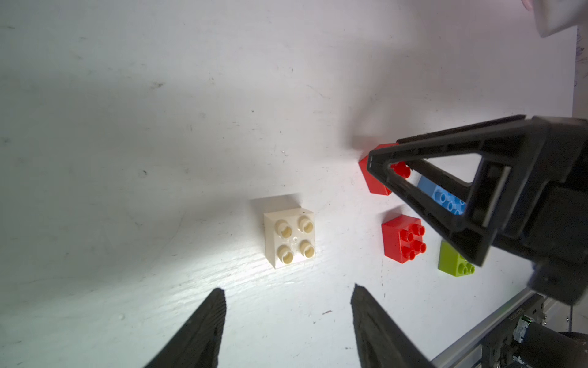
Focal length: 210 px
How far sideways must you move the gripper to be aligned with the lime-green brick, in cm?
18.4 cm to the right.

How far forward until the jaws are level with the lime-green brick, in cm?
About 10.4 cm.

